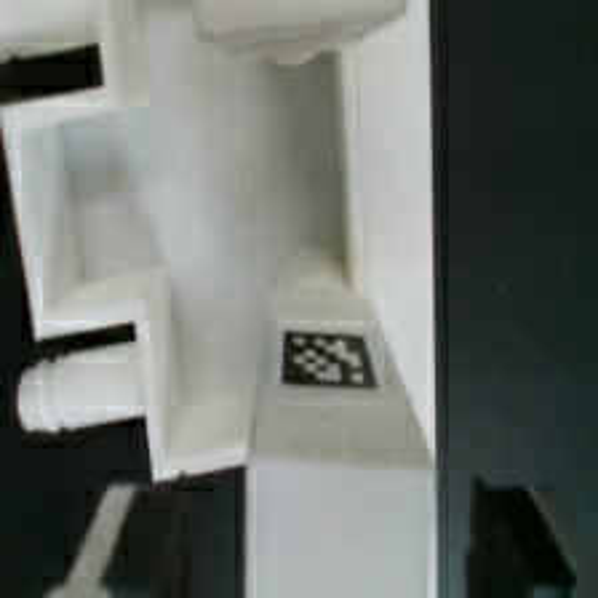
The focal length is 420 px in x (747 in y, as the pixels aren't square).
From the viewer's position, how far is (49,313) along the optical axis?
12.8cm

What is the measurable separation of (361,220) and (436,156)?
43mm

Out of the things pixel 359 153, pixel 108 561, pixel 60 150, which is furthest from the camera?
pixel 60 150

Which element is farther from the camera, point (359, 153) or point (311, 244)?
point (311, 244)

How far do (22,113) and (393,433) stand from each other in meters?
0.114

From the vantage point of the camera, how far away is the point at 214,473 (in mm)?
166

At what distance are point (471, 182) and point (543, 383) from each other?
2.13 inches

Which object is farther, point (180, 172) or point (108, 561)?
point (180, 172)

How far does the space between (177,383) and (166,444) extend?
1.9 cm

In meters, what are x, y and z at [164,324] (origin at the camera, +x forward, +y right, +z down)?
(0.142, -0.047, 0.006)

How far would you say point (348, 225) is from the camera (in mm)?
127

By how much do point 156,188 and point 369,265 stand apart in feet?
0.248

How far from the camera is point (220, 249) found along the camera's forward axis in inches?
5.91

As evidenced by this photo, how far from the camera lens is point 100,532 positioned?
7.2 cm

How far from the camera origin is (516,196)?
0.152 m

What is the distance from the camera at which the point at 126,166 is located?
14.5 centimetres

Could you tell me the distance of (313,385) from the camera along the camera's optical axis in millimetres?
84

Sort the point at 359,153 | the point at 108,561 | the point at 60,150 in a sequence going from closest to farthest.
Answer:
1. the point at 108,561
2. the point at 359,153
3. the point at 60,150

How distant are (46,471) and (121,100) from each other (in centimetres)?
9.6

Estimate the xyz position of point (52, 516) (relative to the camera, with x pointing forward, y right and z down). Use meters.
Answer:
(0.168, -0.100, 0.050)

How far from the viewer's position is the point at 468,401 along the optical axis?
16.3cm

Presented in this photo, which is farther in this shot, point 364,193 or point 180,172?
point 180,172

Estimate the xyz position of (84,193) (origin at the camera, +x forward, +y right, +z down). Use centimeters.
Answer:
(14.6, -7.6, -2.0)
